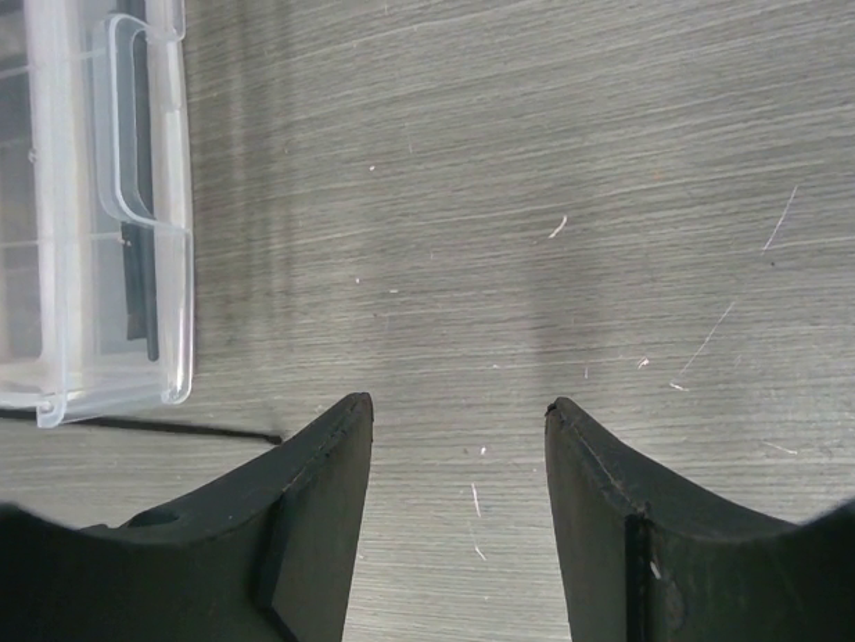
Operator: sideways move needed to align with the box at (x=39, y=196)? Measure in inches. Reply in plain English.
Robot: In the left-right direction, the box at (x=39, y=196) is displaced from the claw by 7.8 in left.
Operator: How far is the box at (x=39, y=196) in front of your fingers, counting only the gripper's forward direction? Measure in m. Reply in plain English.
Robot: The approach-axis offset between the TCP and the box at (x=39, y=196) is 0.148 m.
